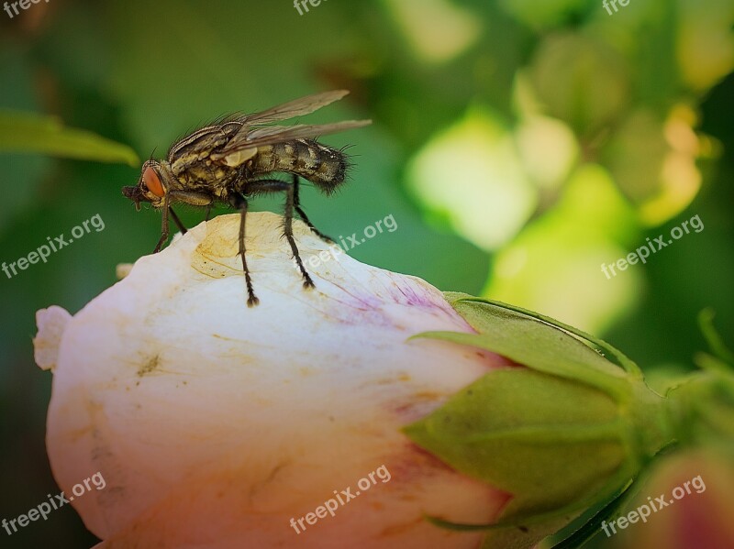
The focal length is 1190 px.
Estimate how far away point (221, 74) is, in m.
0.097
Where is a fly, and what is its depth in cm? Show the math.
Position in the image: (247, 169)
Opposite edges: (131, 200), (370, 121)
Size in pixels = √((370 - 131)² + (200 - 121)²) = 252 px
True size ≈ 1.4 cm
Depth = focal length × true size / size in pixels = 1190 × 1.4 / 252 = 6.6 cm
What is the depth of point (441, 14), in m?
0.097
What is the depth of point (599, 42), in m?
0.091
